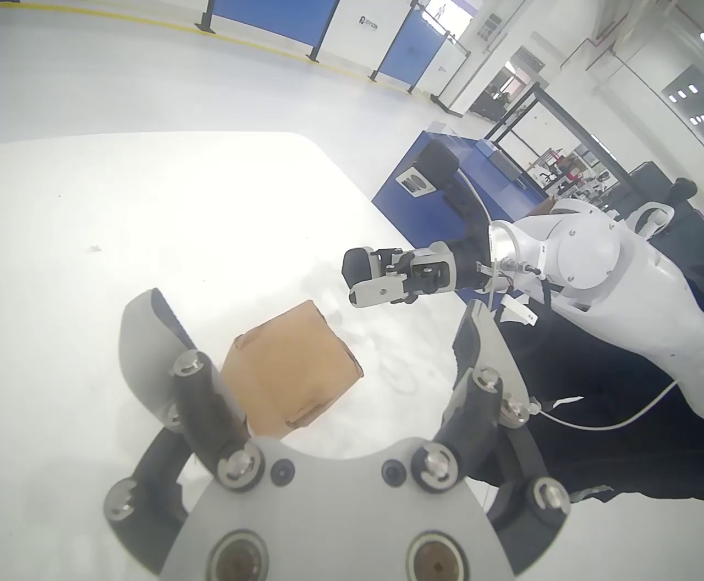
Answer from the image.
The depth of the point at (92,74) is 1340mm.
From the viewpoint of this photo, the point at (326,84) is 2959mm away.
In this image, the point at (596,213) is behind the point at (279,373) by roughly 60mm.
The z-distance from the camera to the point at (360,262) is 331mm.
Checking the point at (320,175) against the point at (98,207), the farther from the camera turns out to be the point at (320,175).
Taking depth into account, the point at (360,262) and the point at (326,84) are 3530mm apart.
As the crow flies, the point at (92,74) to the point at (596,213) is 2330mm.
